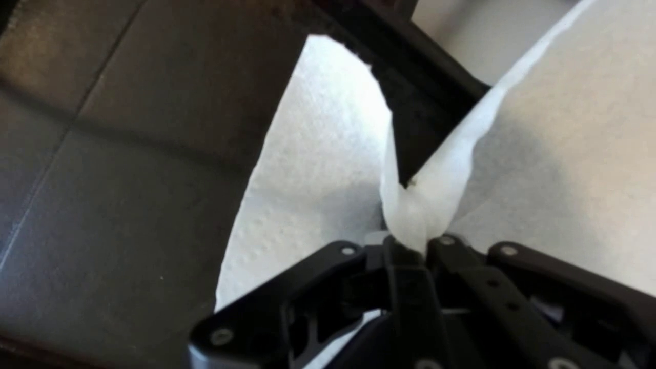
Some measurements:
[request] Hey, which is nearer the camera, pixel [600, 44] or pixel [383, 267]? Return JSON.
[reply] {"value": "pixel [383, 267]"}
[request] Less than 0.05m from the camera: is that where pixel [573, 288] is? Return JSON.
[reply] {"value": false}
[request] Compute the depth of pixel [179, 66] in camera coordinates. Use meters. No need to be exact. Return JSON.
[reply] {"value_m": 0.13}
